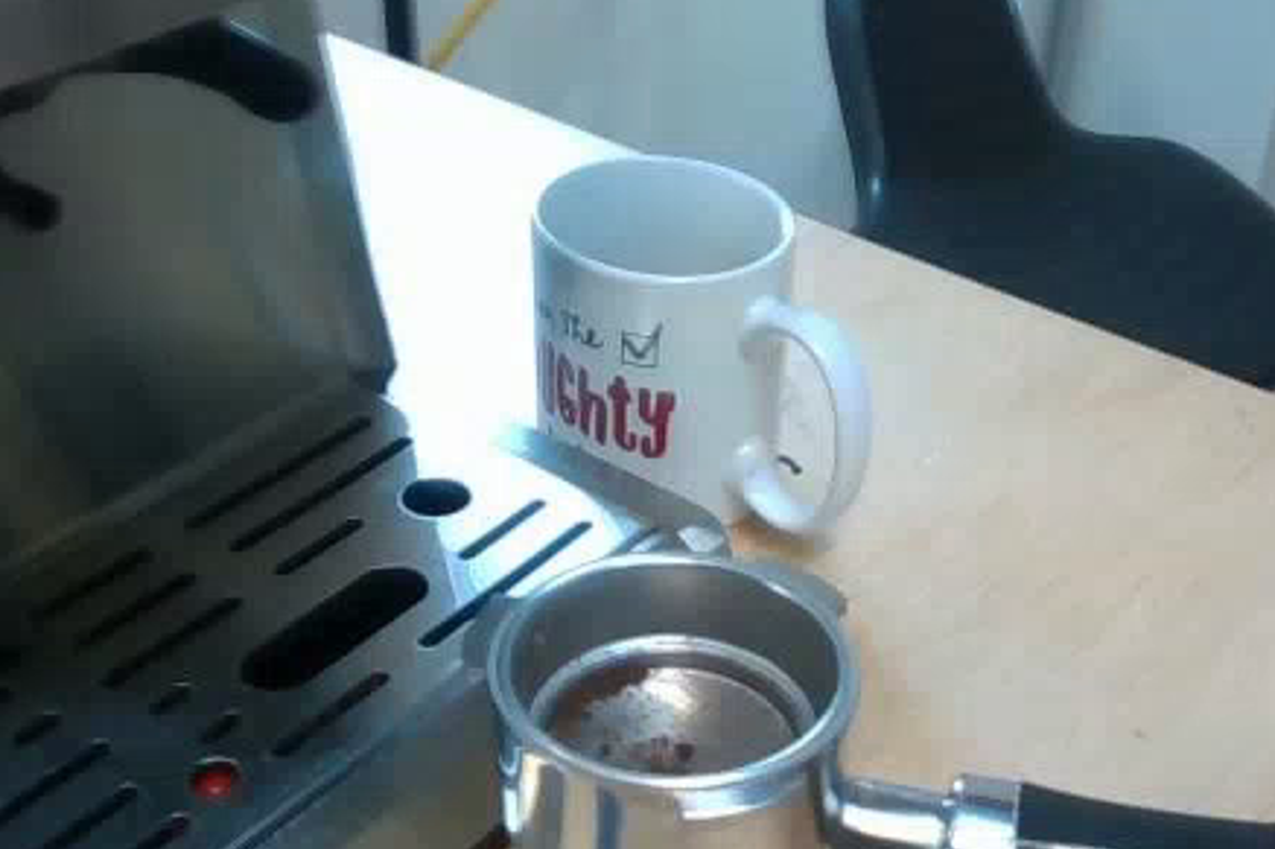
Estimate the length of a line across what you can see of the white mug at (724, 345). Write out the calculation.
True size: about 9.8 cm
Edges: (538, 345), (850, 345)
Apparent size = 850 - 538 = 312 px
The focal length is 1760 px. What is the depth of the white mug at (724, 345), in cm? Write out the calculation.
Distance = focal length * true size / apparent size = 1760 * 9.8 / 312 = 55.3 cm
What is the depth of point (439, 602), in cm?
44.9
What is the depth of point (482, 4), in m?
1.540
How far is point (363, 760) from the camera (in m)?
0.406
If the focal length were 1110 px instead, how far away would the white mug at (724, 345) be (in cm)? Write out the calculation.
Distance = focal length * true size / apparent size = 1110 * 9.8 / 312 = 34.9 cm
